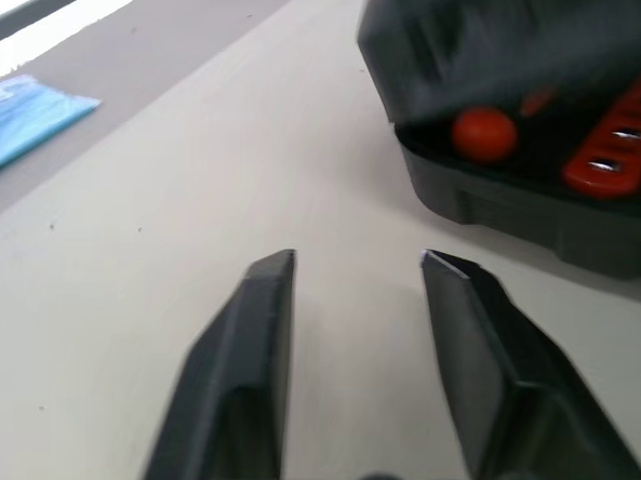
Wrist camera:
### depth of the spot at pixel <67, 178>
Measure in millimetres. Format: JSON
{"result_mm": 246}

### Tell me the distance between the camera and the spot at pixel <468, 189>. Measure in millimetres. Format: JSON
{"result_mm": 123}

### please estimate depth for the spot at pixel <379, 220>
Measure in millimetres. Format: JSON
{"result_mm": 145}

